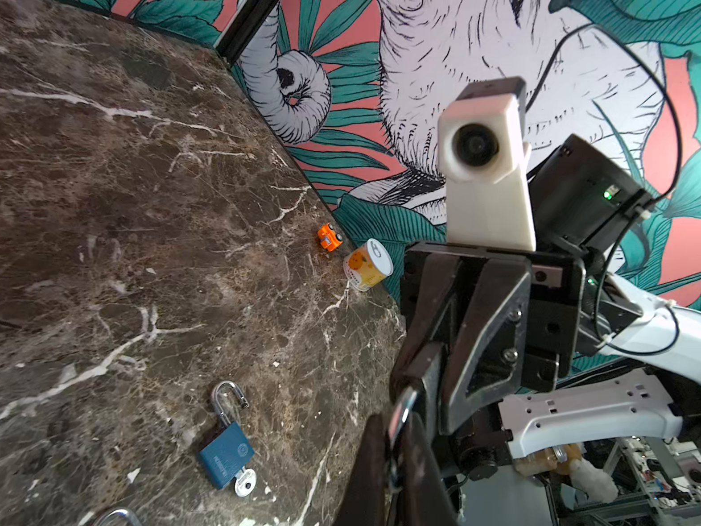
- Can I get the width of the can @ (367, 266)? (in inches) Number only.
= 4
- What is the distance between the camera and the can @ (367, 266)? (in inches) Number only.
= 21
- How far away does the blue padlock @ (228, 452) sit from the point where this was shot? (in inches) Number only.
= 10
